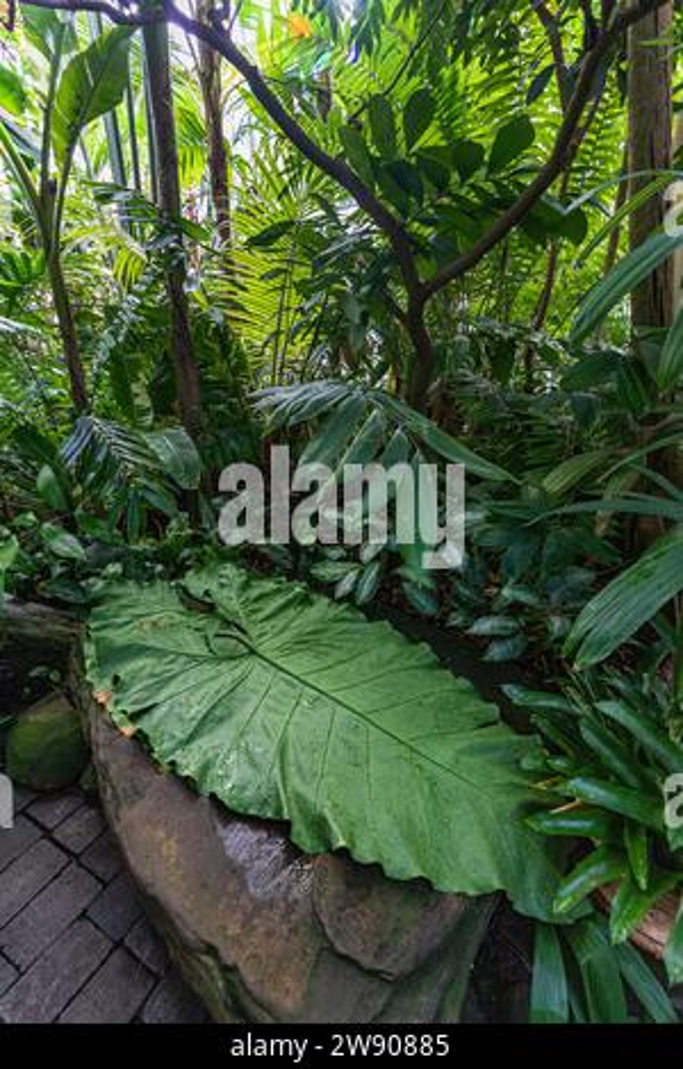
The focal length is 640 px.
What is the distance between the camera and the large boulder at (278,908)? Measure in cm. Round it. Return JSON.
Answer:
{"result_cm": 102}
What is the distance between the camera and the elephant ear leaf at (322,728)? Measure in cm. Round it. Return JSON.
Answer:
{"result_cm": 120}
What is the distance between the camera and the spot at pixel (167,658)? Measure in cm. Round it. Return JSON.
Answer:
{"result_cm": 138}
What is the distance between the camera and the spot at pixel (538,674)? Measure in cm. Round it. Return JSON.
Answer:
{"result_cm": 141}
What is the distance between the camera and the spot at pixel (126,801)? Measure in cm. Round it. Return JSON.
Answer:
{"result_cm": 119}
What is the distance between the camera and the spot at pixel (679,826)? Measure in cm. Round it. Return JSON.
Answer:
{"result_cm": 96}
